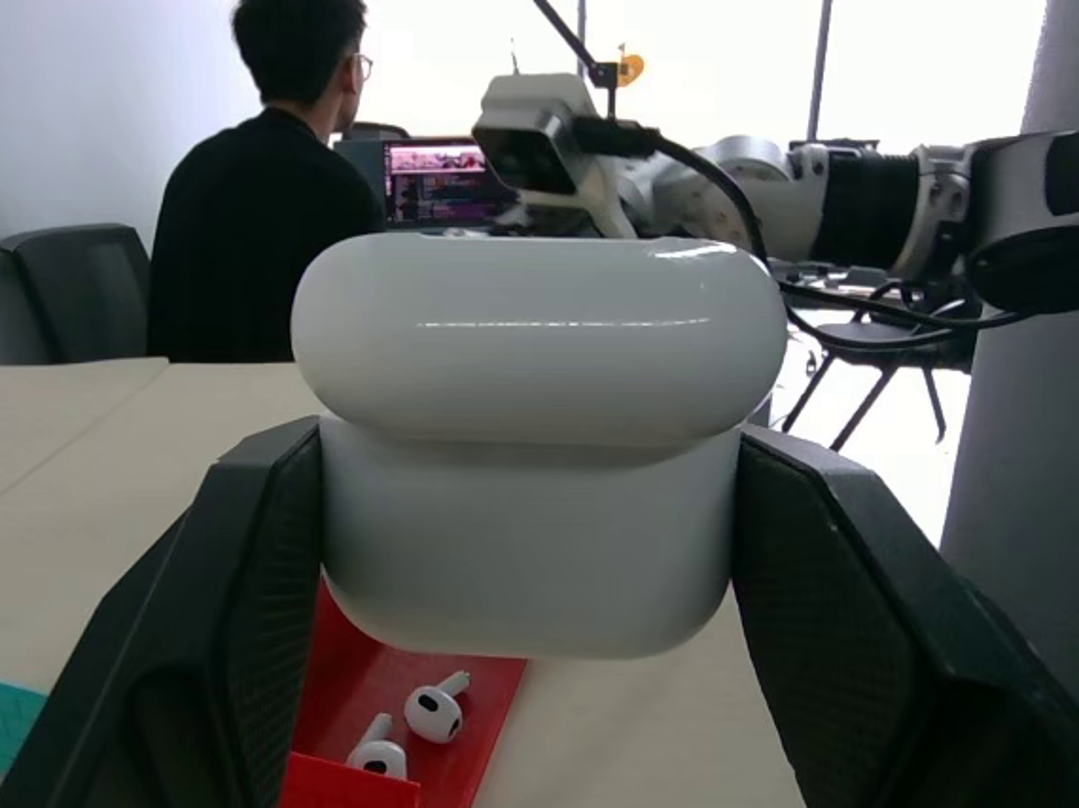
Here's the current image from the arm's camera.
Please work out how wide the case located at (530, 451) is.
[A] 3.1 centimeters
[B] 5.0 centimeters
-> B
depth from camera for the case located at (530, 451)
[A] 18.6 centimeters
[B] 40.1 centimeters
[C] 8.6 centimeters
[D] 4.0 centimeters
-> C
